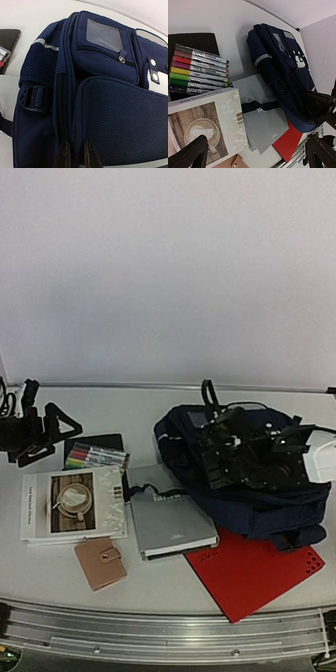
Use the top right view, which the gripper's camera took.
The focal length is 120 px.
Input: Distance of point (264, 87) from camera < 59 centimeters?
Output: Yes.
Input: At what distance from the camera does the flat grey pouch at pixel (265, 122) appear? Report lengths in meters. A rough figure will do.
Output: 0.33 meters.
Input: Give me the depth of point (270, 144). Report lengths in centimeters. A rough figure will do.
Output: 33 centimeters.
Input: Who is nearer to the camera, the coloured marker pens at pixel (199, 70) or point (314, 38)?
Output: The coloured marker pens at pixel (199, 70).
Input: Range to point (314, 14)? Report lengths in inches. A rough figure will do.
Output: 25 inches.
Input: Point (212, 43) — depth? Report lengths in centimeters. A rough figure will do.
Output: 30 centimeters.
